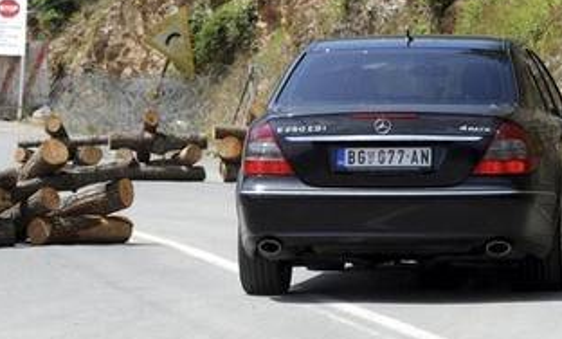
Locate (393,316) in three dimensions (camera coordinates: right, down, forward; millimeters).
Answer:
(641, 836, 12158)

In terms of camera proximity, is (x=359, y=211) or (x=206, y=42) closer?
(x=359, y=211)

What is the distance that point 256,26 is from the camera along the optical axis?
42493 millimetres

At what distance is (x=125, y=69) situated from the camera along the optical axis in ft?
152

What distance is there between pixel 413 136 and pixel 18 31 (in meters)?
38.7

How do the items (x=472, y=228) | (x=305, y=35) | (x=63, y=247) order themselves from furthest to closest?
(x=305, y=35) > (x=63, y=247) > (x=472, y=228)

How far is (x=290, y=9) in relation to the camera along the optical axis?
41.2m

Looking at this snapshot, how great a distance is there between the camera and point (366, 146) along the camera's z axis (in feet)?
41.2

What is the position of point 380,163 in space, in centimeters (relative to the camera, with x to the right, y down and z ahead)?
(59, -4, 1255)

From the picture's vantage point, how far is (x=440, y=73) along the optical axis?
13.3 m

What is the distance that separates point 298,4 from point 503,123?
28.5 m

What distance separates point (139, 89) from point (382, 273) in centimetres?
3088

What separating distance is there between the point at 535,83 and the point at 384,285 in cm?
163

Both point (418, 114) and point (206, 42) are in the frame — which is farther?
point (206, 42)

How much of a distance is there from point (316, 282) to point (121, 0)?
34.0m

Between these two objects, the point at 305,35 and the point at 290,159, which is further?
the point at 305,35

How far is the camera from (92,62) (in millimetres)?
47966

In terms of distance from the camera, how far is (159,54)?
45.1 meters

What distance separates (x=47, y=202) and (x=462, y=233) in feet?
18.1

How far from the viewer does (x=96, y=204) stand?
17.2m

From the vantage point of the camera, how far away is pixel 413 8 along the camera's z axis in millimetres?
35960

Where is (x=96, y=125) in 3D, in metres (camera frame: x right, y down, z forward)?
(-4.00, -0.96, 46.31)

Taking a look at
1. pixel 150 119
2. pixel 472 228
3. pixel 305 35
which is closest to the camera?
pixel 472 228
